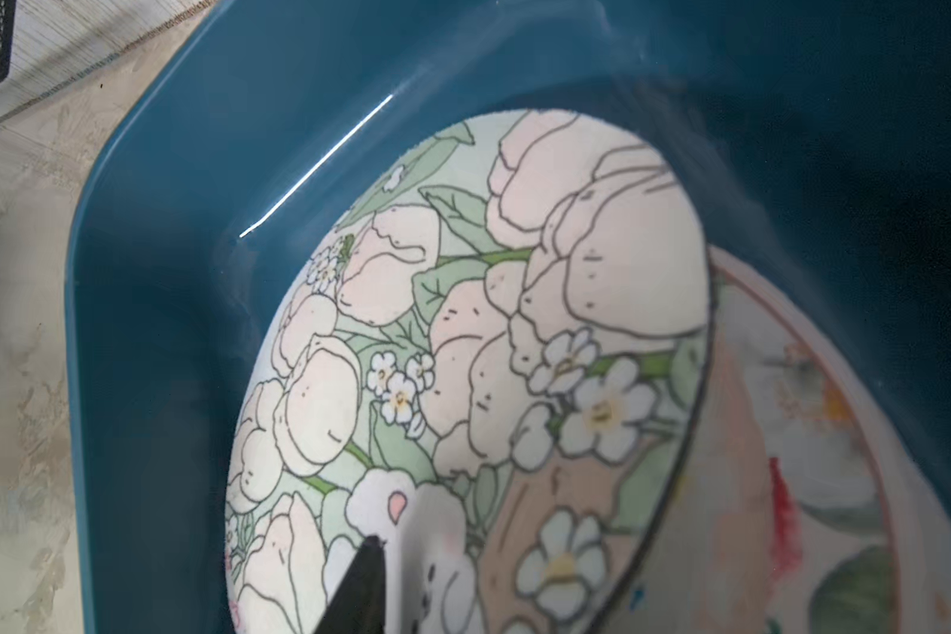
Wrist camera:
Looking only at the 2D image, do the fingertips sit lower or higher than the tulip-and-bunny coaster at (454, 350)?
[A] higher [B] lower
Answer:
[B]
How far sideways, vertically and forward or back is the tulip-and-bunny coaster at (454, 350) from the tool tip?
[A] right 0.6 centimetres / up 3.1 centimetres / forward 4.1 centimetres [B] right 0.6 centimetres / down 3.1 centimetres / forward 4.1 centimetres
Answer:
[A]
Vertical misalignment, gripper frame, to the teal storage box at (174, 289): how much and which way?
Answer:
up 1.7 centimetres
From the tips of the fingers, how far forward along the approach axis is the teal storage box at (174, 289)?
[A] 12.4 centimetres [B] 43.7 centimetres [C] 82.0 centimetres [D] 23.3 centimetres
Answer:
[A]
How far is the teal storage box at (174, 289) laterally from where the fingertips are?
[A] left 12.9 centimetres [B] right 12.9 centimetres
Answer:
[A]
